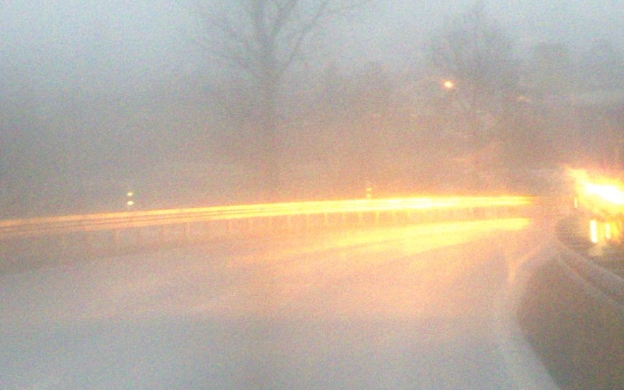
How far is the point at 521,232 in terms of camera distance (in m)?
20.4

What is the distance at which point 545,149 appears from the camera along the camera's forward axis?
20.6 m

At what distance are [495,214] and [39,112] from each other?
42235 millimetres

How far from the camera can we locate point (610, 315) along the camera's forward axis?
20494 mm

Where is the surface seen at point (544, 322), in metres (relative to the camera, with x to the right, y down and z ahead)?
(1.95, 1.07, 20.42)

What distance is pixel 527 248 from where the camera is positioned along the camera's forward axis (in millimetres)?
20476

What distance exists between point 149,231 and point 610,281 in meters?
24.5

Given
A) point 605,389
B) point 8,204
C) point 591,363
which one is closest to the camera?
point 605,389

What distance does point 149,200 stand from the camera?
4429 cm

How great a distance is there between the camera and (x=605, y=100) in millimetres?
20360

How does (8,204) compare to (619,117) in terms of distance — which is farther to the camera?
(8,204)

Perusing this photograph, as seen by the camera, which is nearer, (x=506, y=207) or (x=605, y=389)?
(x=605, y=389)

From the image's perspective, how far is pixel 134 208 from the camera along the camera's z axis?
44.2 meters

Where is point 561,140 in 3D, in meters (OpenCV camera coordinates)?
(2.11, -0.46, 20.56)

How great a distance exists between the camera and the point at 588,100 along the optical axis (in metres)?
20.4

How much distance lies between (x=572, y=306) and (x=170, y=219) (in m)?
24.4

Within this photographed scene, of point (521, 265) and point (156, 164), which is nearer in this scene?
point (521, 265)

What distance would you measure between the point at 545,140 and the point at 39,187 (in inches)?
1678

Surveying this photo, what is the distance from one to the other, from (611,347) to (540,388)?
3.13m

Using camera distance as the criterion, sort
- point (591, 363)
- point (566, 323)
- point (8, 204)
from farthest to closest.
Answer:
point (8, 204) → point (566, 323) → point (591, 363)

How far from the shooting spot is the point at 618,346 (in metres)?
21.0

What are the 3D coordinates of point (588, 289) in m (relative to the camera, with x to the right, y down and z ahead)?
(2.32, 0.79, 20.42)

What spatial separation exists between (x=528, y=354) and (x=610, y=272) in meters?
0.97
